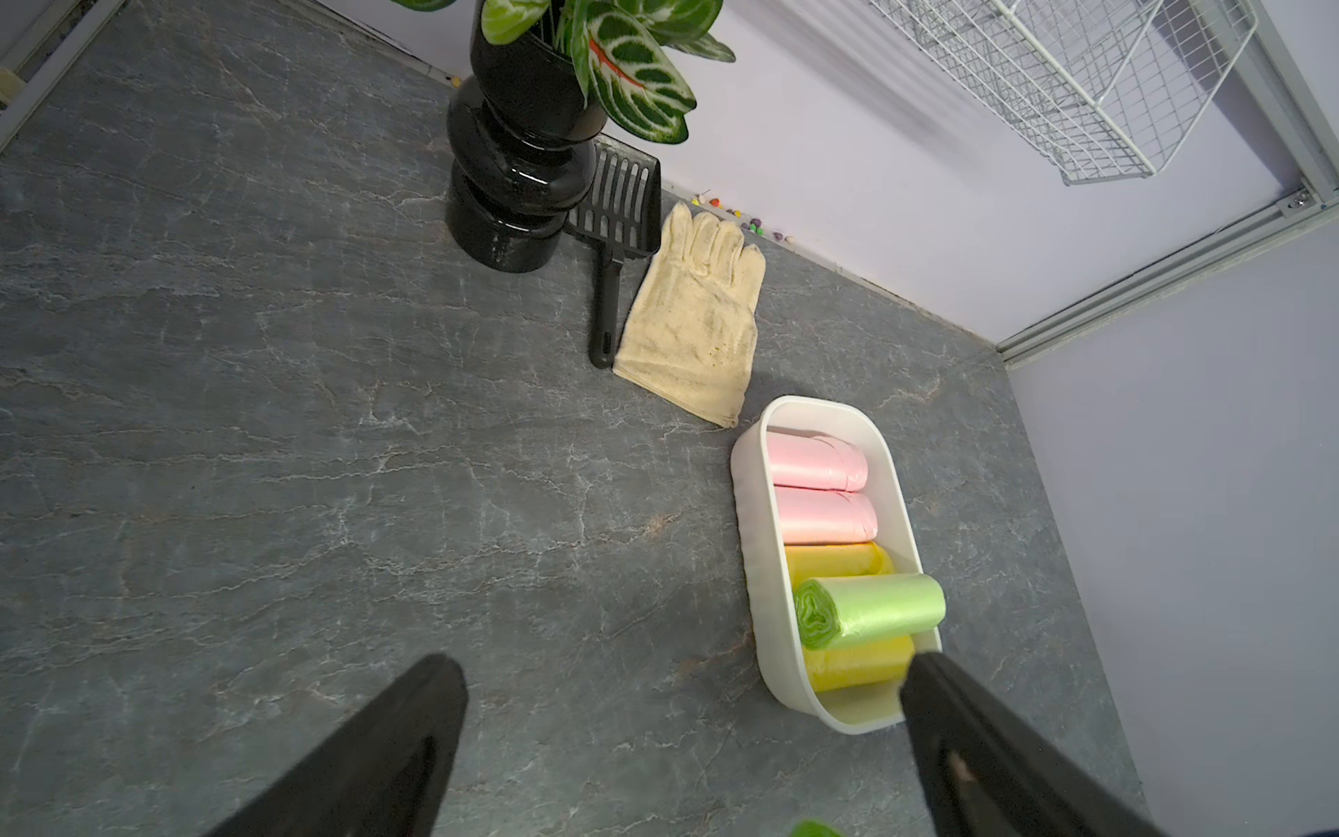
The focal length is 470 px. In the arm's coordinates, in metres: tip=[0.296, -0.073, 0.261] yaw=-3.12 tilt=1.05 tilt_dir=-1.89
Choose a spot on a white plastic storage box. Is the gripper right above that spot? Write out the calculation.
White plastic storage box: at (753, 580)
Spot straight below the gripper: (471, 680)
Gap right in the image ≈ 0.205 m
Gap up in the image ≈ 0.068 m
Image right, in the arm's axes = (cos(yaw), sin(yaw)) = (cos(-3.12), sin(-3.12)) = (-1.000, -0.022)
Image up, in the arm's axes = (-sin(yaw), cos(yaw)) = (0.022, -1.000)
Move = gap right × image right + gap up × image up = 0.205 × (-1.000, -0.022) + 0.068 × (0.022, -1.000) = (-0.204, -0.073) m
Target = tip + move = (0.296, -0.073) + (-0.204, -0.073) = (0.092, -0.146) m
Length of the move = √((-0.204)² + (-0.073)²) = 0.217 m
Lined up (within 0.02 m)? 0.217 ≥ 0.02, so no
